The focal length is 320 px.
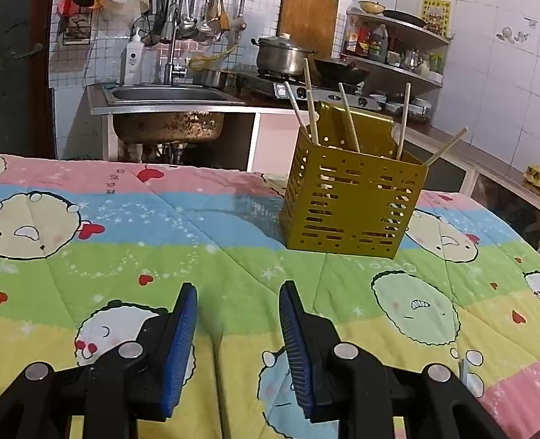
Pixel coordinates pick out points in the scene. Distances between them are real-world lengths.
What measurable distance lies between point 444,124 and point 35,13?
2.517 metres

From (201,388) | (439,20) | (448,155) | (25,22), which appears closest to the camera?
(201,388)

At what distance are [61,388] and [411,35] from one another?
2406mm

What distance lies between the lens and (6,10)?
808 millimetres

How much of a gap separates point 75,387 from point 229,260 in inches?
10.68

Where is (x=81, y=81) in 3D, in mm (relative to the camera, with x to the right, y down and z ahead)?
(-883, -665, 1208)

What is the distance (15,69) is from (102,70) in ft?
1.480

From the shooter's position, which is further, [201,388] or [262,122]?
[262,122]

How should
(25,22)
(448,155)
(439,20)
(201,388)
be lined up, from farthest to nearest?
(439,20), (448,155), (25,22), (201,388)

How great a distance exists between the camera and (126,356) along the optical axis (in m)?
0.068

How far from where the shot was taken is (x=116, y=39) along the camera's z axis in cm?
119.7

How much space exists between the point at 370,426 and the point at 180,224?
13.43 inches

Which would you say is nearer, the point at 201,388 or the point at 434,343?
the point at 201,388

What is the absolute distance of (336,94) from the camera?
1.448m

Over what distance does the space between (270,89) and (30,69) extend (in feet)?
3.750

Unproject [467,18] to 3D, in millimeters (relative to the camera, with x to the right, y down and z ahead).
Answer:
(1405, -1350, 1525)

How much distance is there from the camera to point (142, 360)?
6.9 centimetres

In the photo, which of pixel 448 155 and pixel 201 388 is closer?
pixel 201 388

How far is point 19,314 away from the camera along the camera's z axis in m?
0.196

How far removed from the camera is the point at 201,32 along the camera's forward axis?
1.329 m

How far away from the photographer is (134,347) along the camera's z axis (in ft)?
0.237

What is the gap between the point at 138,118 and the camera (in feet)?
3.355

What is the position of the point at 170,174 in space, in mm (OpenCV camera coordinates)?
(-153, -70, 468)
